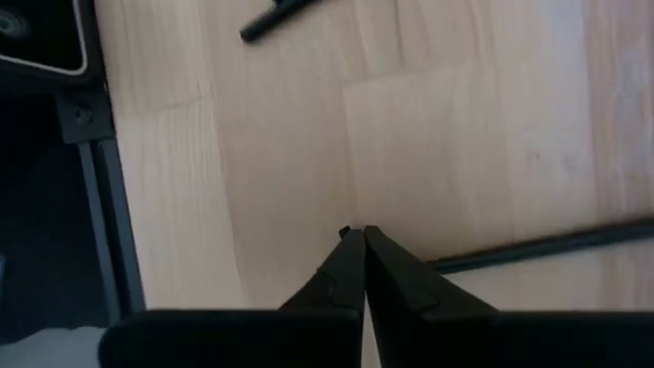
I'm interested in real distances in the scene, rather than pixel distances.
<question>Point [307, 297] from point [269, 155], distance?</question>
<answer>About 0.047 m.</answer>
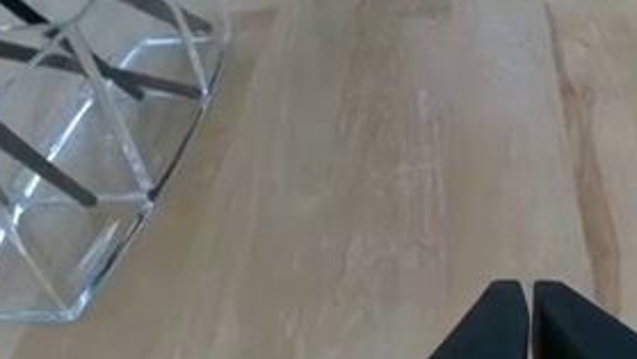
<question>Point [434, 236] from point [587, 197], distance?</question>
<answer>About 0.058 m.</answer>
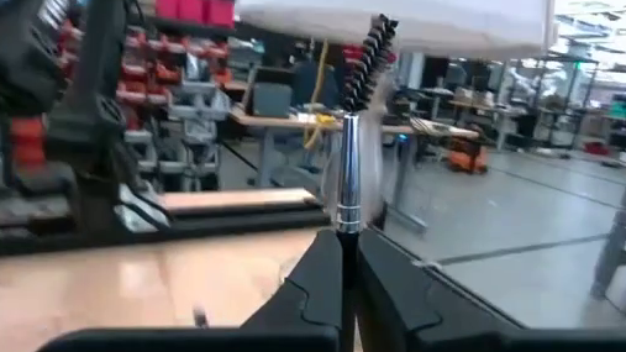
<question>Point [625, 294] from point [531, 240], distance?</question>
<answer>About 0.702 m.</answer>
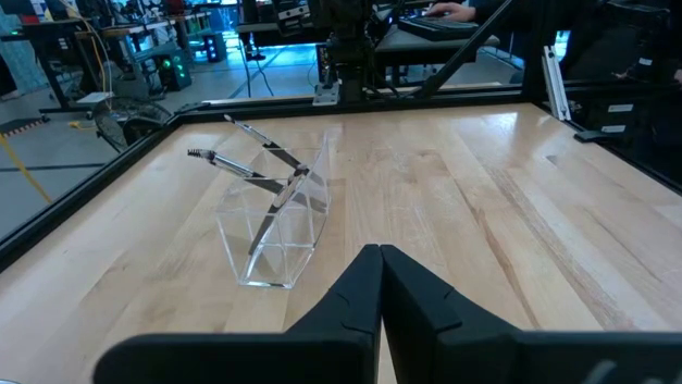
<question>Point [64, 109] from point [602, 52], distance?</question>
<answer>About 4.653 m.</answer>
